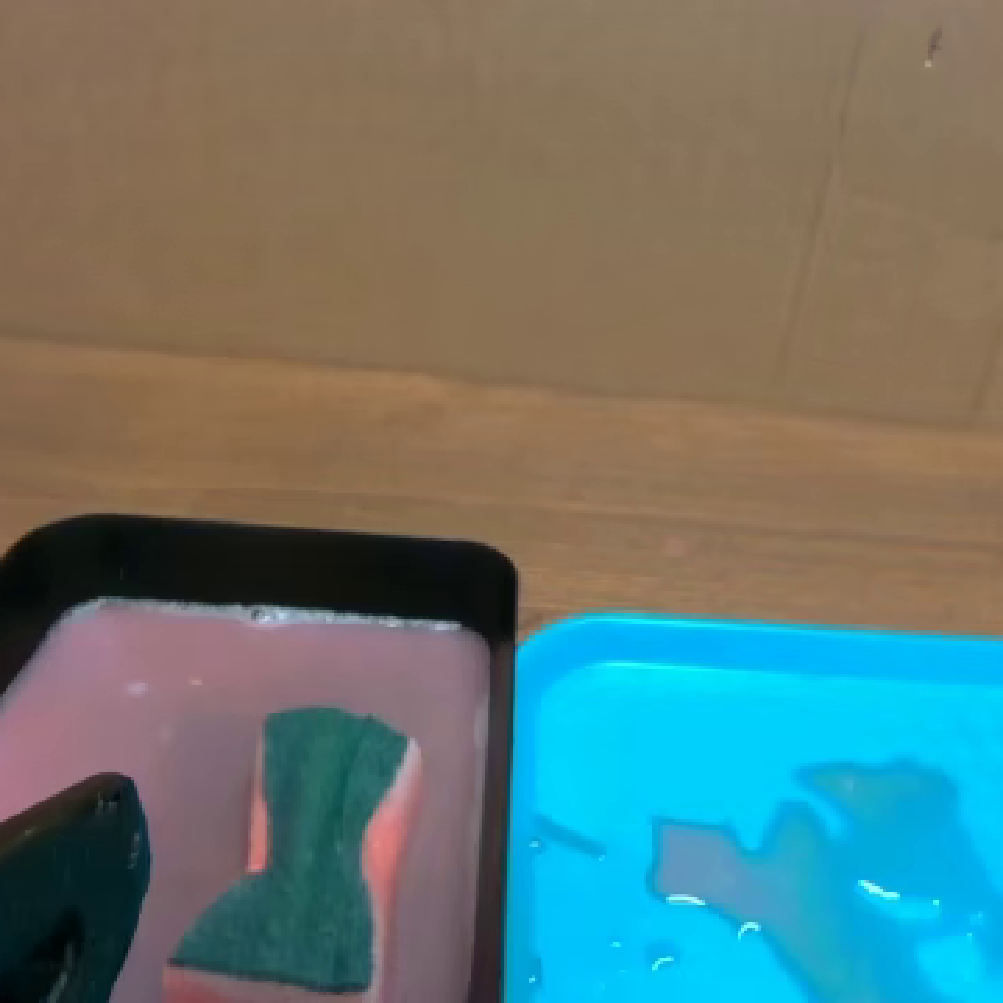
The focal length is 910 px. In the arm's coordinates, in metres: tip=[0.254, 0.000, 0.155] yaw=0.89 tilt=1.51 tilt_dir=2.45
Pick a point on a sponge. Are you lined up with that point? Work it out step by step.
Sponge: at (285, 943)
Going straight down, the gripper lands: below the image
Gap right in the image ≈ -0.057 m
Gap up in the image ≈ 0.074 m
Image right, in the arm's axes = (cos(yaw), sin(yaw)) = (cos(0.89), sin(0.89)) = (0.629, 0.777)
Image up, in the arm's axes = (-sin(yaw), cos(yaw)) = (-0.777, 0.629)
Move = gap right * image right + gap up * image up = -0.057 * (0.629, 0.777) + 0.074 * (-0.777, 0.629) = (-0.093, 0.002) m
New position = tip + move = (0.254, 0.000) + (-0.093, 0.002) = (0.161, 0.002) m
Length of the move = sqrt((-0.093)^2 + 0.002^2) = 0.093 m
Lined up (within 0.02 m)? 0.093 >= 0.02, so no
